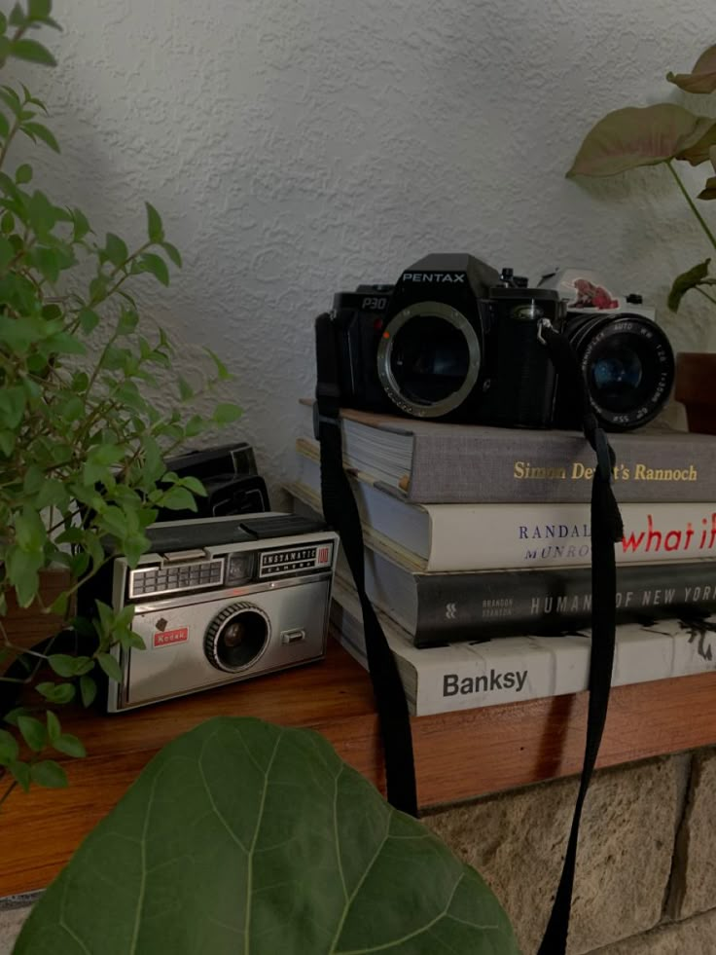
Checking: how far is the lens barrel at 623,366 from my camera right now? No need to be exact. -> ~54 cm
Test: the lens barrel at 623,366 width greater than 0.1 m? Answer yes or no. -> no
